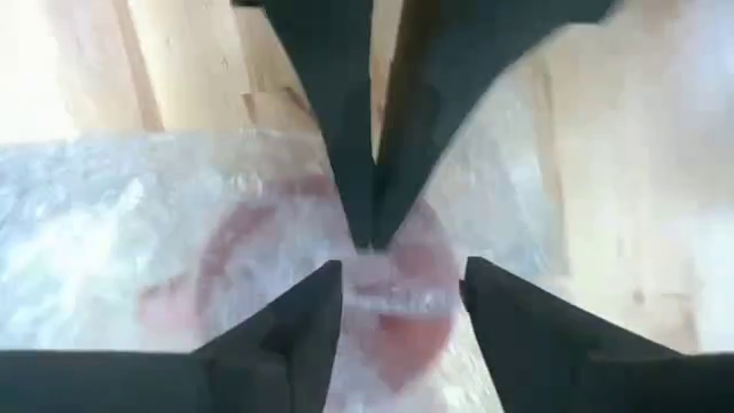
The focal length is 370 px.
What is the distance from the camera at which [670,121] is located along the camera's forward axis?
10.02 inches

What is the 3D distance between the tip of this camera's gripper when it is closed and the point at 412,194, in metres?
0.024

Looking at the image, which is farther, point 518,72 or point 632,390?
point 518,72

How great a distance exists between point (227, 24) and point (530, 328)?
21.0 centimetres

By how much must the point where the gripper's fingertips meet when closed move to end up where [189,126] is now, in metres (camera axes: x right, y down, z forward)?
(-0.109, -0.064, 0.096)

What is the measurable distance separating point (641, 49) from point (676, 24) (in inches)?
1.13

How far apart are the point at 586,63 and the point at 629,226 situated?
0.118 meters

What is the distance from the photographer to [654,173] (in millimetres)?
259

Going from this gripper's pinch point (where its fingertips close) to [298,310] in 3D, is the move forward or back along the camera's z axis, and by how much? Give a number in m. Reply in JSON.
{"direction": "back", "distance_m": 0.038}

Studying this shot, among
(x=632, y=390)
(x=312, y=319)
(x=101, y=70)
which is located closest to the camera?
(x=632, y=390)

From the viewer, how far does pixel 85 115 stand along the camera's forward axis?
19.7cm

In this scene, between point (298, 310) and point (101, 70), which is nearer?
point (298, 310)

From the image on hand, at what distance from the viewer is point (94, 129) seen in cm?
19.8

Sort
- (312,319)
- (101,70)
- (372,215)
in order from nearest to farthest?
(312,319)
(372,215)
(101,70)

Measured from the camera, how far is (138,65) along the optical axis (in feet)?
0.652

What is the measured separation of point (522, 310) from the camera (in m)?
0.074

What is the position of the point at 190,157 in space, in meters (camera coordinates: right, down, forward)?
(-0.097, -0.028, 0.203)

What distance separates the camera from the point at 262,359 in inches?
2.04

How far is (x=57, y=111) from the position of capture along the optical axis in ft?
0.641

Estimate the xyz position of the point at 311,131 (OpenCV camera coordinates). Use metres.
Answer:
(-0.031, -0.043, 0.209)

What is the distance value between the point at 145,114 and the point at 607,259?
31.2cm

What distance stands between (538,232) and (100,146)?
270 mm

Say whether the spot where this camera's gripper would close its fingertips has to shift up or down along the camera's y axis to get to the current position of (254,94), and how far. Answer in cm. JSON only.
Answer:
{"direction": "up", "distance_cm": 8.2}

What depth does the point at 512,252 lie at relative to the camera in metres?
0.250

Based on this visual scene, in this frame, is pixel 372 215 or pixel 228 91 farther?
pixel 228 91

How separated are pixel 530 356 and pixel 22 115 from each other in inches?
10.12

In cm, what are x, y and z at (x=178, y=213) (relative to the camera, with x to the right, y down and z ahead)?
(-10.3, 0.3, 20.1)
